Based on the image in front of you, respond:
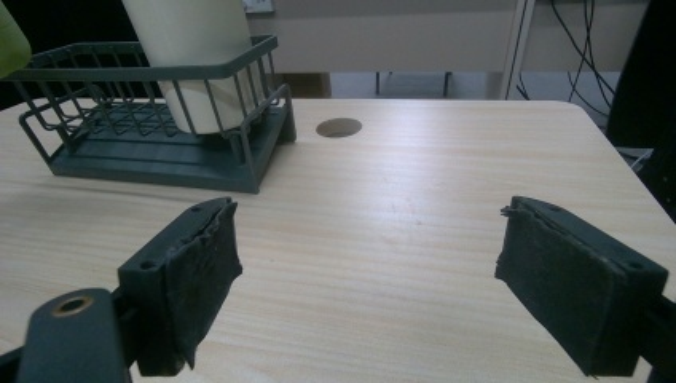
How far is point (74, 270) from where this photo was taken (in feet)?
0.754

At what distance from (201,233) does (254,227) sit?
178mm

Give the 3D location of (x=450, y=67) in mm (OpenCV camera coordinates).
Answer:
(476, -521, 1457)

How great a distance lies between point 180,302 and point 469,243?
19.1 centimetres

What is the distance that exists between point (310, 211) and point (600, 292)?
8.16 inches

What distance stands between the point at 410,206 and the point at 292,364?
0.452 feet

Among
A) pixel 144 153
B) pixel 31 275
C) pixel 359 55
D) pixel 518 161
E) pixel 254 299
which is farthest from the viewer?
pixel 359 55

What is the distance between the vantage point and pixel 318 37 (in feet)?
5.015

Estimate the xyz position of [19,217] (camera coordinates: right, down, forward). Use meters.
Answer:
(-0.265, 0.022, 0.287)

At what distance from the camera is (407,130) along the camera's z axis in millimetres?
360

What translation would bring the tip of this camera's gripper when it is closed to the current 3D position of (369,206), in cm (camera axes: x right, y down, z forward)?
(1.5, 0.5, 14.8)

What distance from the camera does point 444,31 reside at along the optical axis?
1371 millimetres

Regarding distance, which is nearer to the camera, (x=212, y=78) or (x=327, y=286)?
(x=327, y=286)

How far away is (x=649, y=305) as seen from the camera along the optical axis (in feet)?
0.211

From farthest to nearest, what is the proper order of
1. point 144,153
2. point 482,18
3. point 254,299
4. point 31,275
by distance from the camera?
point 482,18 > point 144,153 > point 31,275 > point 254,299

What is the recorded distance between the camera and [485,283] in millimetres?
194

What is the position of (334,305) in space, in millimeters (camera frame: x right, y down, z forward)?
(-2, 63, 190)

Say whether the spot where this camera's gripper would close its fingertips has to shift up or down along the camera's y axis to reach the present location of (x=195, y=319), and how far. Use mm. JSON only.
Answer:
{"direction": "down", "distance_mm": 21}

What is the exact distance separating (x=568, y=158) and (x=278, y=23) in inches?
59.43

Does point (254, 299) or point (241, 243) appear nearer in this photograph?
point (254, 299)

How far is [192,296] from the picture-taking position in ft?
0.237

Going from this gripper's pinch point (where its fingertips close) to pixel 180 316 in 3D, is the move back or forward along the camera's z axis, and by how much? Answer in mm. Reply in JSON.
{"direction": "back", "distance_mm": 44}

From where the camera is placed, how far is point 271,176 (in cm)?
30.7

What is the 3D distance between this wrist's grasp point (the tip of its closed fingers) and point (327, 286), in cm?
10.3

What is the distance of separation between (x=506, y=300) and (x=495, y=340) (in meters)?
0.026

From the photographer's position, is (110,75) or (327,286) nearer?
(327,286)

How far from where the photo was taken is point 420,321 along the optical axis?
0.178 m
